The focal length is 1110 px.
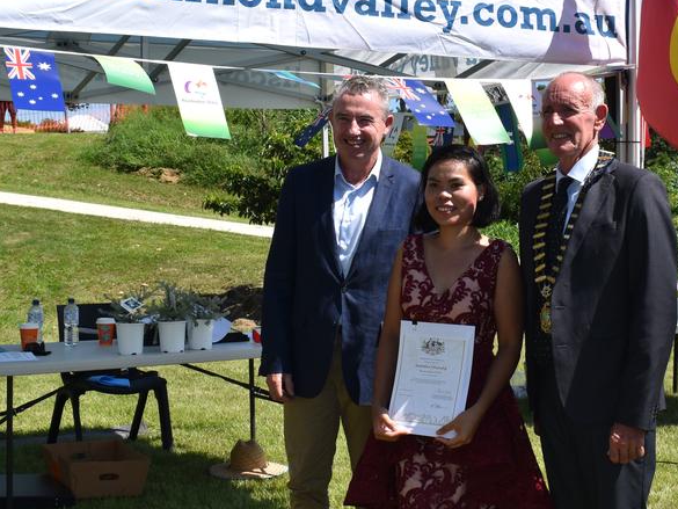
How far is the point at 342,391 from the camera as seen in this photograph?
4006mm

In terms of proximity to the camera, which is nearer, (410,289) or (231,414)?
(410,289)

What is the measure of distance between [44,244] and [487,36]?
11052 millimetres

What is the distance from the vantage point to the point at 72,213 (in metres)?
17.4

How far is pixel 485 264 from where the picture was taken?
3.41m

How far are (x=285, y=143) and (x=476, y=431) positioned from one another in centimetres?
999

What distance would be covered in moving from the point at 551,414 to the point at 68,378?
417 centimetres

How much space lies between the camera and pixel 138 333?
5742 mm

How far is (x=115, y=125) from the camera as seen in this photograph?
87.3 feet

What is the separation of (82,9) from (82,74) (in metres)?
2.32

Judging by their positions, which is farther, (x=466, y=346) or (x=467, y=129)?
(x=467, y=129)

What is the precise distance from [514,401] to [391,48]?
7.66 feet

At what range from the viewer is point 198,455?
6.92 meters

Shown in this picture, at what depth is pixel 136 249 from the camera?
15.4 metres

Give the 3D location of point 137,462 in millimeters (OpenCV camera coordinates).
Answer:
(-1063, 1095, 5915)

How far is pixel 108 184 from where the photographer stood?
22574 mm

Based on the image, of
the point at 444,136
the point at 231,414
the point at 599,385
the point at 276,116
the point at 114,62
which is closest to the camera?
the point at 599,385

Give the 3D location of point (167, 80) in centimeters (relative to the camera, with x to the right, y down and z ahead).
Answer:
(-118, -120, 773)

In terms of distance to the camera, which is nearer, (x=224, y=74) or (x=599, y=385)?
(x=599, y=385)

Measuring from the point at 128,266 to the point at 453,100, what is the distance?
9.85 meters

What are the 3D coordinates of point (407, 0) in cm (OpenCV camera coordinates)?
(33, -121, 532)

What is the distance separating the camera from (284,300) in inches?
158

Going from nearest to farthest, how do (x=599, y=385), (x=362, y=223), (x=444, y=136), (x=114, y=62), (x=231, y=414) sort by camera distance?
(x=599, y=385) → (x=362, y=223) → (x=114, y=62) → (x=444, y=136) → (x=231, y=414)
